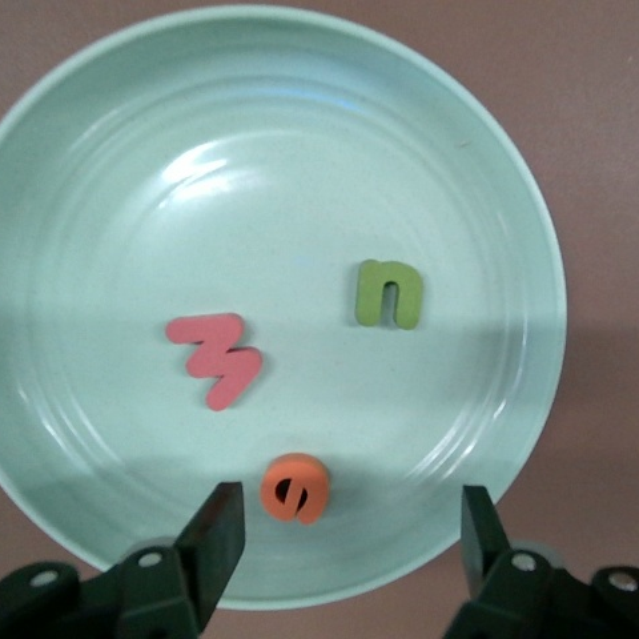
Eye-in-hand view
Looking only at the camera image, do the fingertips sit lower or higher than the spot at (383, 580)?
higher
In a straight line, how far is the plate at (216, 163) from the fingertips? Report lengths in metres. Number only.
0.124
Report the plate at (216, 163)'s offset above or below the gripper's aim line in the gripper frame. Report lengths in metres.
0.112 up
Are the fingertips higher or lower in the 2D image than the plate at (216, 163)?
lower
